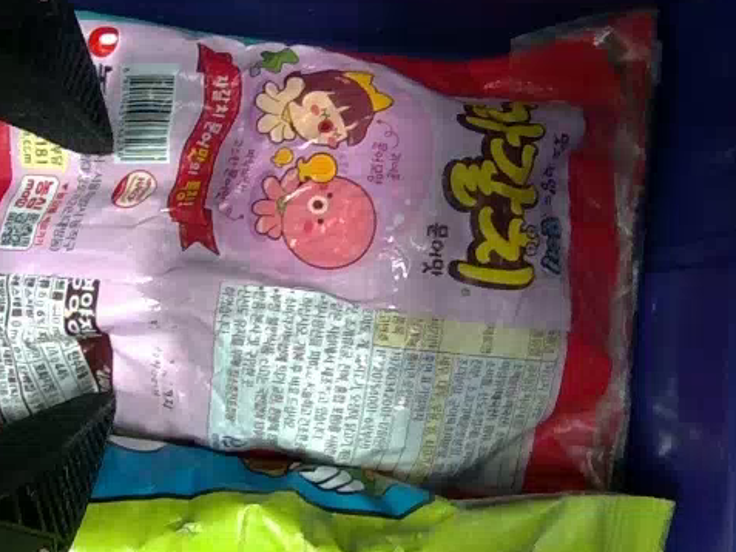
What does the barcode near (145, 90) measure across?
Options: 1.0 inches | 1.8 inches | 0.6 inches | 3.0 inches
0.6 inches
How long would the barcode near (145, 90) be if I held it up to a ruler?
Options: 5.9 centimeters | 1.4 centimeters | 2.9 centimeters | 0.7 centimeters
2.9 centimeters
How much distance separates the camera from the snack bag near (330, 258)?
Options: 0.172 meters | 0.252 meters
0.172 meters
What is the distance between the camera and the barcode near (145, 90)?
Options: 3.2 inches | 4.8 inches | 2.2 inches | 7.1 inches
7.1 inches
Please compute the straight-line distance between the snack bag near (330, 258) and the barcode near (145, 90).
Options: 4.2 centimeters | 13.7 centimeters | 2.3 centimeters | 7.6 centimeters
7.6 centimeters
